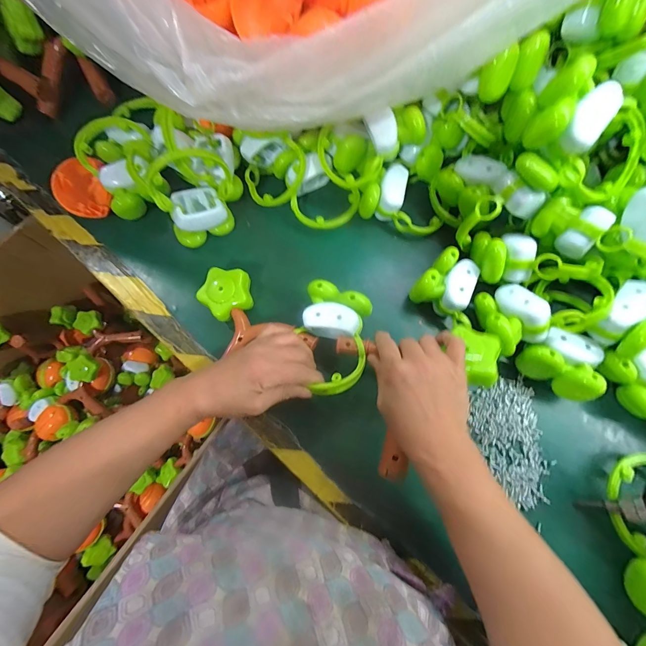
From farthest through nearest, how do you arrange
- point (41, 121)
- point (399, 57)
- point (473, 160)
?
point (41, 121) → point (473, 160) → point (399, 57)

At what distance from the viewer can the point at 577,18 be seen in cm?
29.5

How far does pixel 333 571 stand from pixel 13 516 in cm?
26.1

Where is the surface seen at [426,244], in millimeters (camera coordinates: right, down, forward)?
(148, -112, 448)

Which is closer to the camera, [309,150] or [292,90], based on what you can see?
[292,90]

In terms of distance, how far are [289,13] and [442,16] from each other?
18.0 centimetres

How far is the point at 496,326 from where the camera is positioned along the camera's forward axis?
344mm

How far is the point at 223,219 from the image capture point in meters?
0.44

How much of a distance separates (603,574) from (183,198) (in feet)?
2.13

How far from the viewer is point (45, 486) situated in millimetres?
265

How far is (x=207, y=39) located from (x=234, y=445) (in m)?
0.48

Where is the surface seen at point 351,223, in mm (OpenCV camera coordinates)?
(43, -147, 460)

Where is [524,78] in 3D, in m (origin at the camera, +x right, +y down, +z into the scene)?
(0.216, -0.263, 0.336)

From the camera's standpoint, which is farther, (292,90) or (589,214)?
(589,214)

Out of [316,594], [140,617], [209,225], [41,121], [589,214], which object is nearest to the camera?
[140,617]

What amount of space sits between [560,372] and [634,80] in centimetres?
31.0

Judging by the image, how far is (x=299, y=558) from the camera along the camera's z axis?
224 millimetres

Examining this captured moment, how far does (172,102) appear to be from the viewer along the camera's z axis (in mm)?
282

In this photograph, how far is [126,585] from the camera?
19.5 centimetres

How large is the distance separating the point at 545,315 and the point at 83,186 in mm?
651

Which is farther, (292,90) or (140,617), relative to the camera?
(292,90)

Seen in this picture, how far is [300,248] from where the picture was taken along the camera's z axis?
17.10 inches

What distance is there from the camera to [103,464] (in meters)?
0.28
